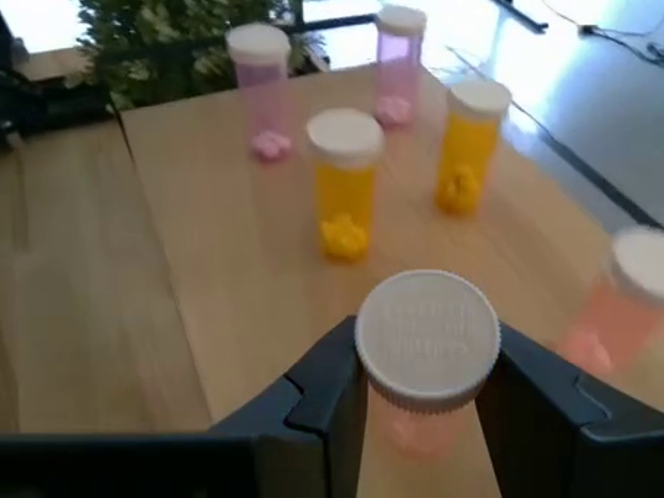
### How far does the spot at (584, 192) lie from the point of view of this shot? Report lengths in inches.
67.4 inches

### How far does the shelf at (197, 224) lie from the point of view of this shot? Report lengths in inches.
8.8 inches

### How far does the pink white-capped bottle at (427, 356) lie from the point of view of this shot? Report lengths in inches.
3.2 inches

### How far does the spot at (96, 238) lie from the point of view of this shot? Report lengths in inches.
16.6 inches

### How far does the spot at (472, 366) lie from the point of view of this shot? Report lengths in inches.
3.1 inches

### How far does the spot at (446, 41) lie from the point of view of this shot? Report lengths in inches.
99.2 inches

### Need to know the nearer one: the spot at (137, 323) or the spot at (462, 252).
The spot at (462, 252)

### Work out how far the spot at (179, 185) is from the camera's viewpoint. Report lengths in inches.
9.5 inches

